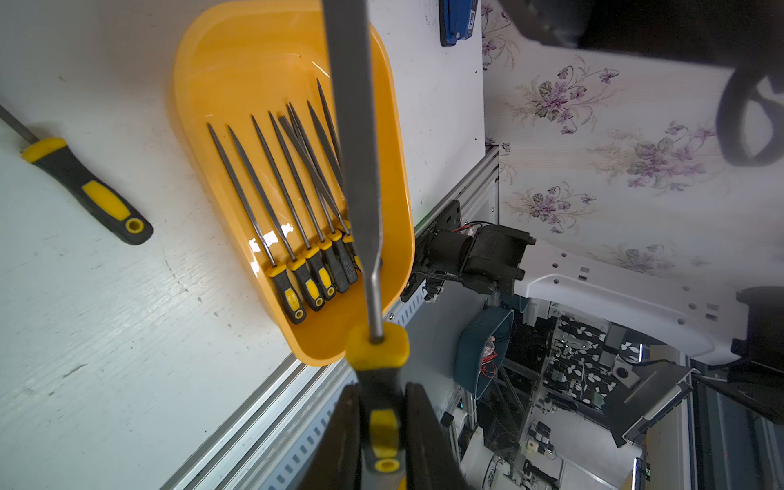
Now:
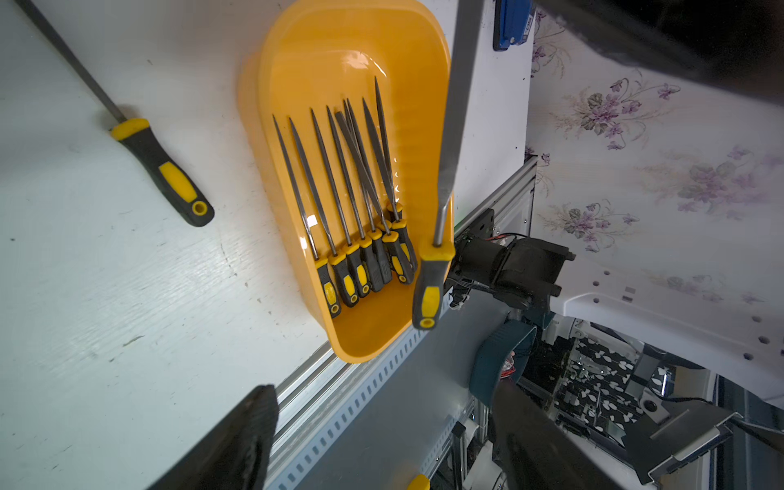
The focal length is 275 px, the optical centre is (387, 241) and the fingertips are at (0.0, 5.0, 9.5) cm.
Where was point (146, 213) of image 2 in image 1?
[75, 235]
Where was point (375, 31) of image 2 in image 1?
[308, 34]
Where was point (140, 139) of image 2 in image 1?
[56, 160]
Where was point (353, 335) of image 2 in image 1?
[320, 338]
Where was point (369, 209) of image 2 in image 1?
[326, 211]
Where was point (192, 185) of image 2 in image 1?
[123, 203]
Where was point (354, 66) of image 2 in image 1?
[295, 70]
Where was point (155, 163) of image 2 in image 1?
[77, 183]
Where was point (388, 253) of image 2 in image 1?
[351, 253]
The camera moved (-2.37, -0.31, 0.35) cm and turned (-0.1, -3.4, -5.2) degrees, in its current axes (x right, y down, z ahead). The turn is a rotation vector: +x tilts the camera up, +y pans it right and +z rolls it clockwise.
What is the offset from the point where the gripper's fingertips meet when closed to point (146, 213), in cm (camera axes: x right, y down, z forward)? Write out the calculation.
Match in image 1: (75, 235)
Lens distortion: small
With the camera's turn undone = (75, 235) rotated by (0.1, 3.4, 5.2) degrees = (112, 209)
Parallax in x = 112 − 146 = -34 px
Pixels from centre = 112 − 387 = -275 px
Depth = (focal length × move right − pixels from centre × move ahead) / parallax = (275 × (-2.37) − (-275) × 0.35) / (-34) = (-651.75 − (-96.25)) / (-34) = -555.5 / (-34) = 16.3 cm
Right of the camera = (x − centre x) × depth / focal length = (146 − 387) × 16.3 / 275 = -14.3 cm
Down from the camera = (y − centre y) × depth / focal length = (213 − 241) × 16.3 / 275 = -1.7 cm
From the fingertips = (right, down, depth) − fingertips = (-14.3, -1.7, 16.3) − (0.0, 5.0, 9.5) = (-14.3, -6.7, 6.8) cm
Is that point where the fingertips would close? no
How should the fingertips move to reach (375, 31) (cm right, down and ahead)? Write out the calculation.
Match in image 1: (308, 34)
Lens distortion: small
With the camera's turn undone = (308, 34) rotated by (0.1, 3.4, 5.2) degrees = (344, 30)
Parallax in x = 344 − 375 = -31 px
Pixels from centre = 344 − 387 = -43 px
Depth = (focal length × move right − pixels from centre × move ahead) / parallax = (275 × (-2.37) − (-43) × 0.35) / (-31) = (-651.75 − (-15.05)) / (-31) = -636.7 / (-31) = 20.5 cm
Right of the camera ≈ -0.9 cm
Down from the camera ≈ -14.7 cm
From the fingertips = (right, down, depth) − fingertips = (-0.9, -14.7, 20.5) − (0.0, 5.0, 9.5) = (-0.9, -19.7, 11.0) cm
Is that point where the fingertips would close? no
